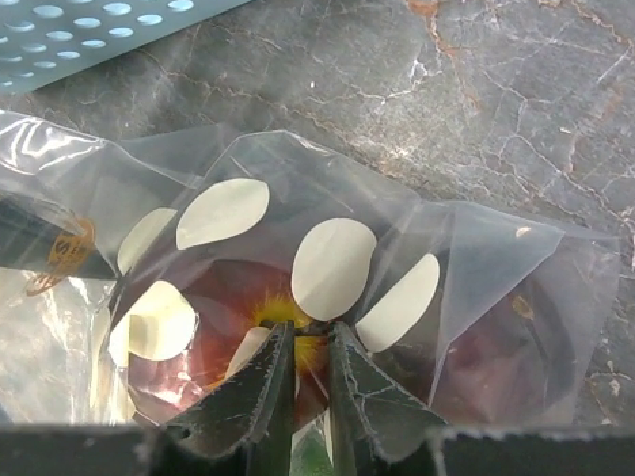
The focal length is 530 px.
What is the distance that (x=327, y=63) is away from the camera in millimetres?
192

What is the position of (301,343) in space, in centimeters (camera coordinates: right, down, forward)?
(-0.4, 2.9, 14.3)

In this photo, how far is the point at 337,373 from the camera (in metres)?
0.114

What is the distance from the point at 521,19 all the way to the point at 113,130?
0.172 meters

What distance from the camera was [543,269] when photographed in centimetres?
15.8

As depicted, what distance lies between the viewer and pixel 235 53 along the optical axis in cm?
20.8

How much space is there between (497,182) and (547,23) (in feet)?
0.158

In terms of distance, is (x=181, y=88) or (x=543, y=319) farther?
(x=181, y=88)

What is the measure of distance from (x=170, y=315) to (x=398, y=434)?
8.5 centimetres

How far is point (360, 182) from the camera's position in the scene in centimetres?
18.5

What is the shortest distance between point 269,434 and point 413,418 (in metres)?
0.023

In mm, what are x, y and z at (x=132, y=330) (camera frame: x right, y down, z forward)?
(-50, 25, 141)

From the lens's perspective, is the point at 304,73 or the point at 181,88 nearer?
the point at 304,73

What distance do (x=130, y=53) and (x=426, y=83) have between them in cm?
13.2

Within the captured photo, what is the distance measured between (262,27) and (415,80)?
2.53 inches

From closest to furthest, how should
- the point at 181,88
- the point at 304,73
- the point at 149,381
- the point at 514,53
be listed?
the point at 149,381 → the point at 514,53 → the point at 304,73 → the point at 181,88

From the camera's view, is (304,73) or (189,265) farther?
(304,73)

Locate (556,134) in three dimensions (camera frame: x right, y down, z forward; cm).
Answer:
(7.2, -3.1, 16.1)

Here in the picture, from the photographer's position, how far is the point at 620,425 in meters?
0.157

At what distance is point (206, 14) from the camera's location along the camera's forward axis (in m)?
0.202

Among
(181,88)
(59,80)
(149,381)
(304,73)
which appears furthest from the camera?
(59,80)

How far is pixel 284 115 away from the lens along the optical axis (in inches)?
7.91

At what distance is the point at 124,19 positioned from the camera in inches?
7.57
